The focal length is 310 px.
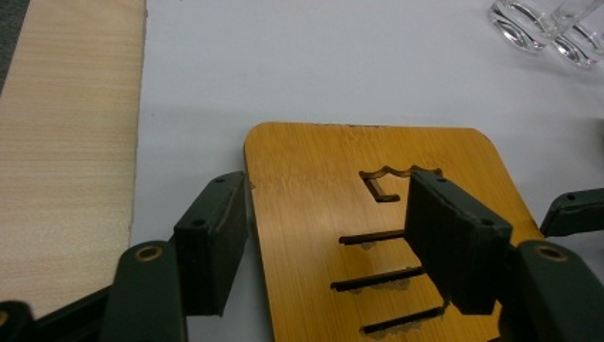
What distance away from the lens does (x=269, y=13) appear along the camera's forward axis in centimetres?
18.8

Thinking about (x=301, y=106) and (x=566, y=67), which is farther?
(x=566, y=67)

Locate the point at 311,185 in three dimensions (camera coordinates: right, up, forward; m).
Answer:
(0.004, -0.006, 0.123)

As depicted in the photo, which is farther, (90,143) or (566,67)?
(566,67)

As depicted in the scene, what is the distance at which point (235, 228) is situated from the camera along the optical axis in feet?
0.271

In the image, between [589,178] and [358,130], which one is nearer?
[358,130]

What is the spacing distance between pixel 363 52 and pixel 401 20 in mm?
65

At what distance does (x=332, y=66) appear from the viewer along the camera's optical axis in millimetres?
183

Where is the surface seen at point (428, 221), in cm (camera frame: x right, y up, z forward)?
(3.5, -1.4, 8.4)

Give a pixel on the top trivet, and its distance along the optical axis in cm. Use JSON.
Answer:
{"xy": [314, 177], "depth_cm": 12.5}

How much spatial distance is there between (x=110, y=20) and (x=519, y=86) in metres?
0.295

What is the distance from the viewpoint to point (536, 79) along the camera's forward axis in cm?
26.7

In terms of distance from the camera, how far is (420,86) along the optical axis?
0.203 metres

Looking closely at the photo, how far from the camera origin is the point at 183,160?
0.404 ft

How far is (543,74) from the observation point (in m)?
0.276

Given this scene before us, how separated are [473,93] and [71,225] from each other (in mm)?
247

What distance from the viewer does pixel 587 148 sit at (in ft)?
0.771

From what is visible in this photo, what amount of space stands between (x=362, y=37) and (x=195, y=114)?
0.432ft
